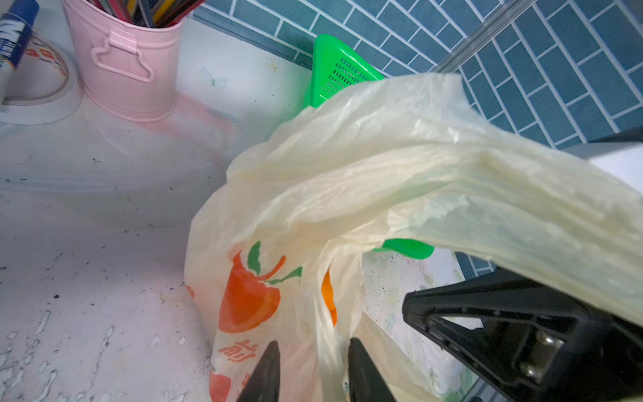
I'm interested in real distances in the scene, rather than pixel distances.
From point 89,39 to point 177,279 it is twenty-two centimetres.
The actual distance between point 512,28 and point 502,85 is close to twelve centimetres.
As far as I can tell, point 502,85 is fifty-eight centimetres from the camera.
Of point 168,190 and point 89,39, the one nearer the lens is point 89,39.
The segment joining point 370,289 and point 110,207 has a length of thirty-eight centimetres.
